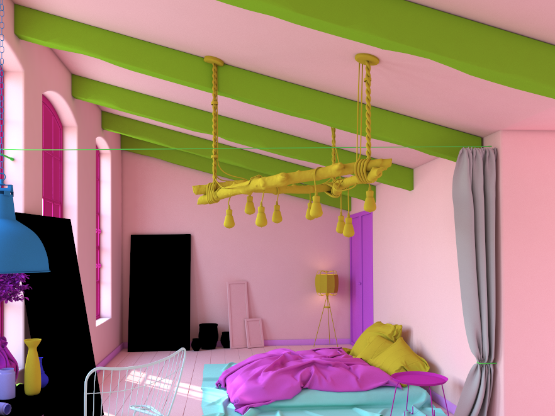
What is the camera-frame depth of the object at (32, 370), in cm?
393.1
